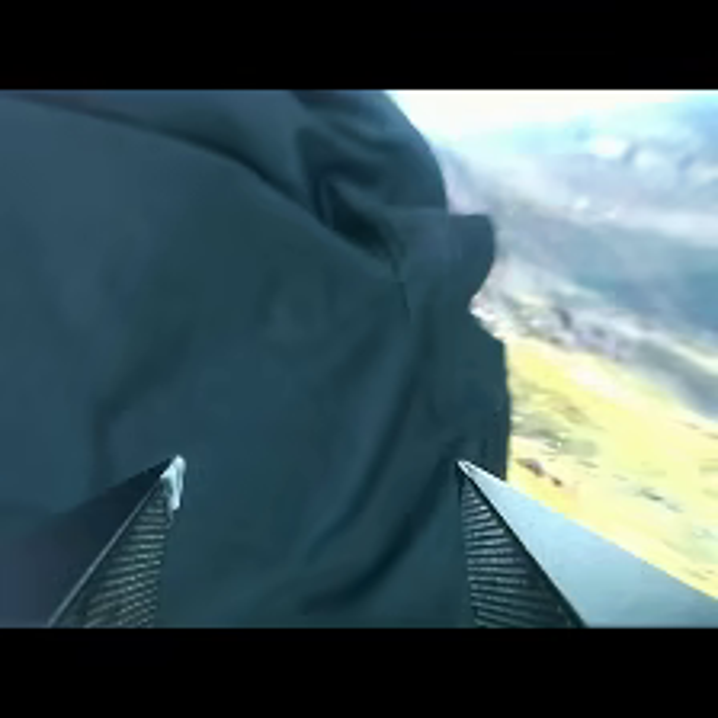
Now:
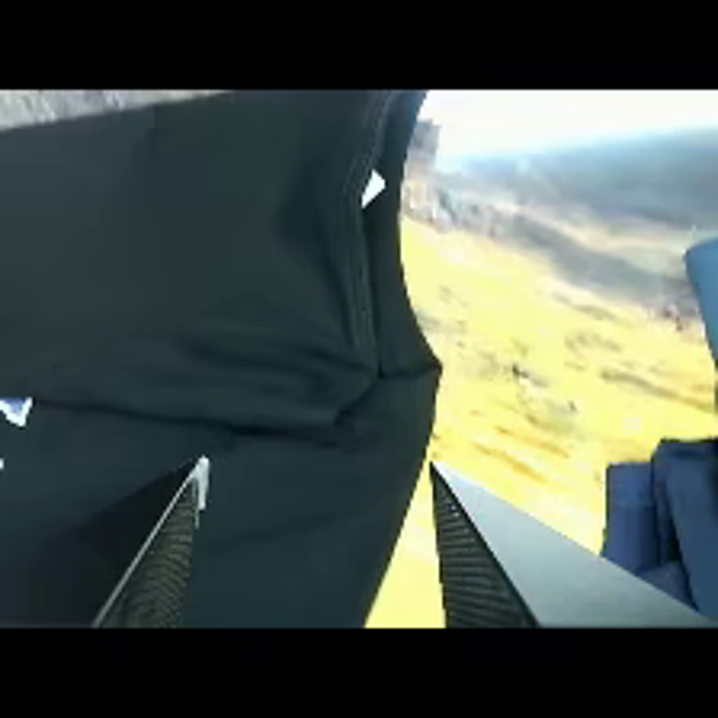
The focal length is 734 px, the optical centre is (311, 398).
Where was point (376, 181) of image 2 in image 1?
moved
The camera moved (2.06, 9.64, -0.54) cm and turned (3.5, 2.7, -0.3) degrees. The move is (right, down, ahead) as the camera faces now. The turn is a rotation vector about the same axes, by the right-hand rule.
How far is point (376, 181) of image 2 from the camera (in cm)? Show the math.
Same point in image 1: it moved, so can't triangulate
Depth ≈ 36.5 cm
